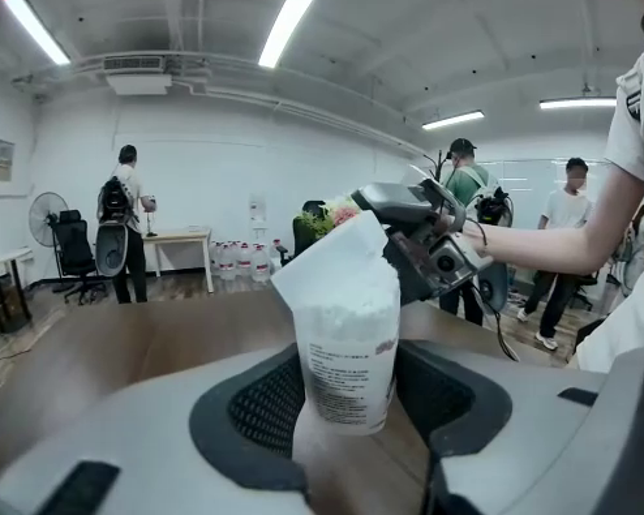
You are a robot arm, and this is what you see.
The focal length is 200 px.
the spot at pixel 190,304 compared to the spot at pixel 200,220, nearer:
the spot at pixel 190,304
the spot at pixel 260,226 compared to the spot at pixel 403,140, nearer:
the spot at pixel 260,226
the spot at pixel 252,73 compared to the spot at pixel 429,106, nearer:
the spot at pixel 252,73
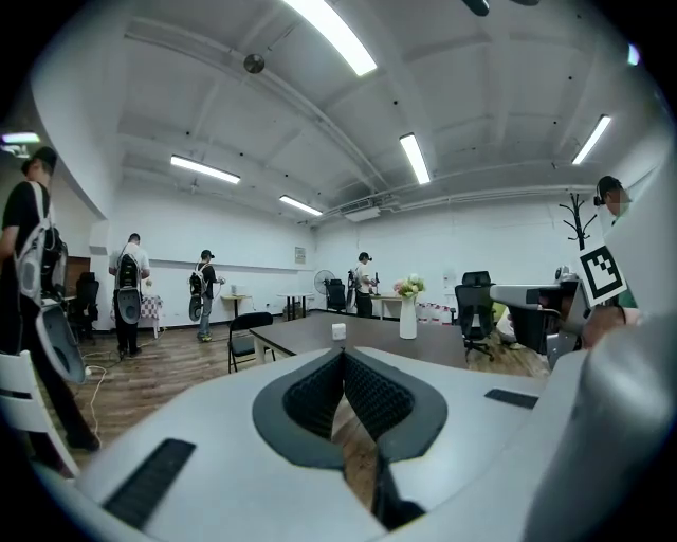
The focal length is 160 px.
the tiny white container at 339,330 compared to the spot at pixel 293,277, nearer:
the tiny white container at 339,330
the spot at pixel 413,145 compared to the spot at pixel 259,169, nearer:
the spot at pixel 413,145
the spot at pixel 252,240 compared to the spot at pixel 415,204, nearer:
the spot at pixel 415,204
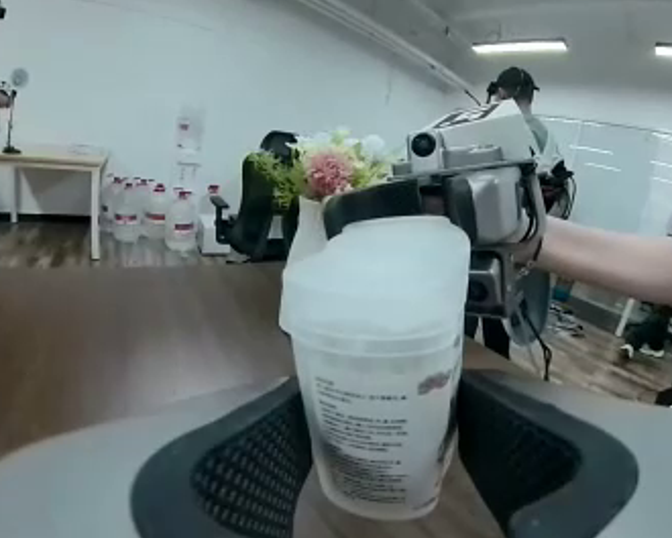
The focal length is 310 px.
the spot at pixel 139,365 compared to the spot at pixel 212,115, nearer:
the spot at pixel 139,365
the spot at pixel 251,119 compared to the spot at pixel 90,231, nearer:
the spot at pixel 90,231
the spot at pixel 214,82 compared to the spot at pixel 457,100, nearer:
the spot at pixel 214,82
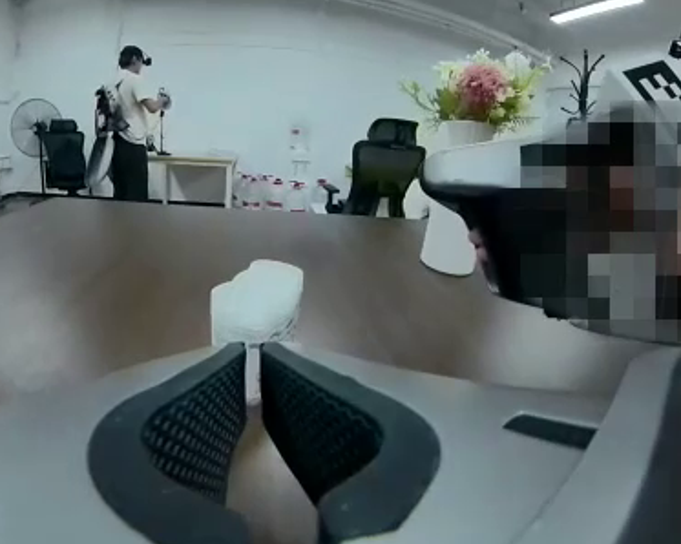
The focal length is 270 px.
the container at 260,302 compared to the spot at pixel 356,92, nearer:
the container at 260,302
